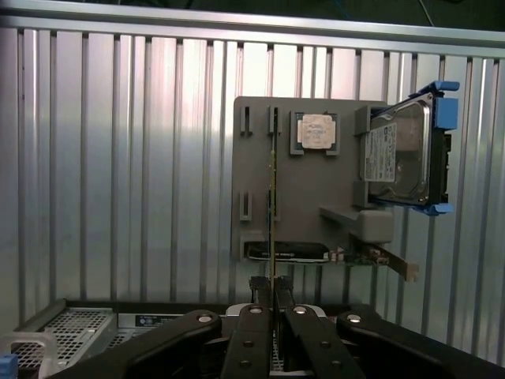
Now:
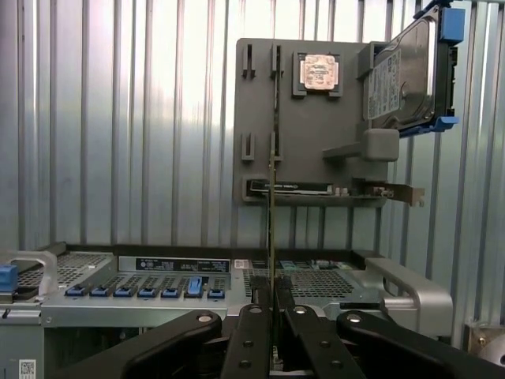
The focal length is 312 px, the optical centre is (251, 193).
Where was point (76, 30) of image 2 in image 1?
[76, 88]
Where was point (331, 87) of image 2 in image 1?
[328, 146]
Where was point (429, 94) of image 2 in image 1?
[423, 178]
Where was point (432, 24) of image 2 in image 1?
[426, 109]
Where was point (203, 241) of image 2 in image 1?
[202, 295]
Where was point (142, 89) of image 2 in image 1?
[141, 144]
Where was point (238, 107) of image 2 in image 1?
[236, 165]
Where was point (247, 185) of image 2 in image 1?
[244, 247]
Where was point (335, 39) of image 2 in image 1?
[333, 94]
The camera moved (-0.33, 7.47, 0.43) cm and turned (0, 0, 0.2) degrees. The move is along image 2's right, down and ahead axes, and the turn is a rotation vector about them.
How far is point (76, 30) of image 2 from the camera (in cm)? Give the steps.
In image 1: (76, 88)
Lens distortion: small
With the camera's turn undone = (76, 88) rotated by (0, 0, -0.2) degrees = (76, 89)
Parallax in y = 89 − 30 = 59 px
Pixels from centre = 89 − 193 = -104 px
Depth = (focal length × move down − pixels from centre × move ahead) / parallax = (312 × 7.47 − (-104) × 0.43) / 59 = (2330.64 − (-44.72)) / 59 = 2375.36 / 59 = 40.3 cm
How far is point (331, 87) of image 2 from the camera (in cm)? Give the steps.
In image 1: (328, 146)
Lens distortion: small
With the camera's turn undone = (328, 146) rotated by (0, 0, -0.2) degrees = (328, 146)
Parallax in y = 146 − 87 = 59 px
Pixels from centre = 146 − 193 = -47 px
Depth = (focal length × move down − pixels from centre × move ahead) / parallax = (312 × 7.47 − (-47) × 0.43) / 59 = (2330.64 − (-20.21)) / 59 = 2350.85 / 59 = 39.8 cm
